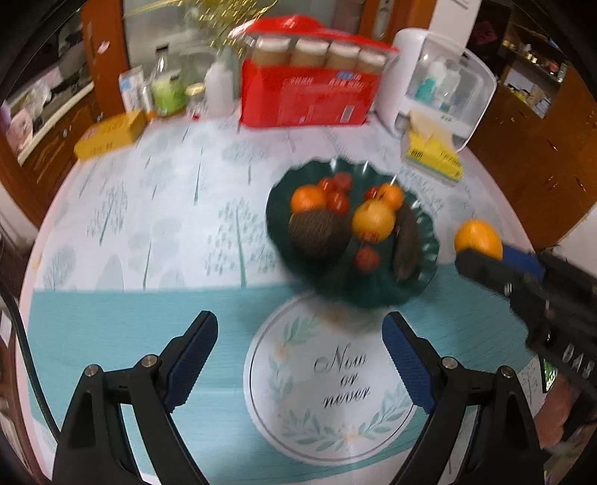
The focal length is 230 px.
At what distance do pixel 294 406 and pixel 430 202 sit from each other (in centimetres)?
38.7

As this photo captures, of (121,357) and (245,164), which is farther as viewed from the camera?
(245,164)

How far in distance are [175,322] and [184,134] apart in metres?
0.380

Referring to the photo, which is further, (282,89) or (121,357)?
(282,89)

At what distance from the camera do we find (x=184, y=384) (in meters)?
0.069

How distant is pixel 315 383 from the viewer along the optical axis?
8.14 inches

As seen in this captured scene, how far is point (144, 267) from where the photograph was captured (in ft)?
0.803

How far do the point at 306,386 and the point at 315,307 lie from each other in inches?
3.45

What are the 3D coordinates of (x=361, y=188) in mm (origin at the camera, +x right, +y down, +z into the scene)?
(101, -101, 341)

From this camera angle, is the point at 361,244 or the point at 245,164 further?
the point at 245,164

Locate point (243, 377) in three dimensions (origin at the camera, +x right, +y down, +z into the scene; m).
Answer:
(-0.054, 0.125, 0.202)

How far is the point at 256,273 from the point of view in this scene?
0.261m

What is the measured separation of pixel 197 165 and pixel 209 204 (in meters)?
0.099

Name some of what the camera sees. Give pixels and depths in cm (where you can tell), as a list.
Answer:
- yellow box [110,134]
- white organiser [444,82]: 36.0 cm
- dark green scalloped plate [425,220]: 30.5 cm
- yellow book [435,155]: 36.8 cm

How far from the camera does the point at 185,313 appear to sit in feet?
0.742

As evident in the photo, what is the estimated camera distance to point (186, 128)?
0.403 metres

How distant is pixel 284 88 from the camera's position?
1.078 ft

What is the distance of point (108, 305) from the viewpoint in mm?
212
